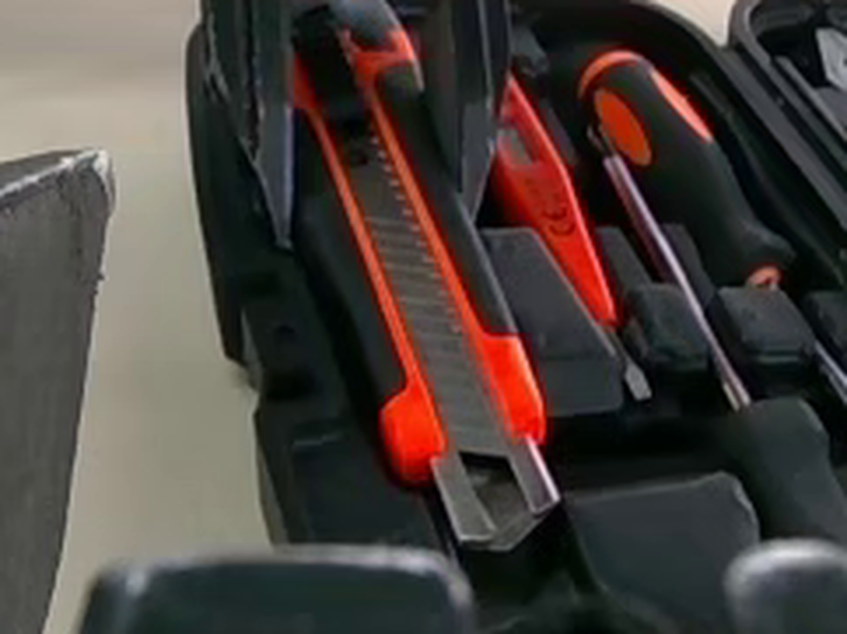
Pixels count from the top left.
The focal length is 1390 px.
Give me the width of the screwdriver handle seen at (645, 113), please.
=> 19 millimeters.
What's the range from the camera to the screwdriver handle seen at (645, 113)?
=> 321 millimeters.
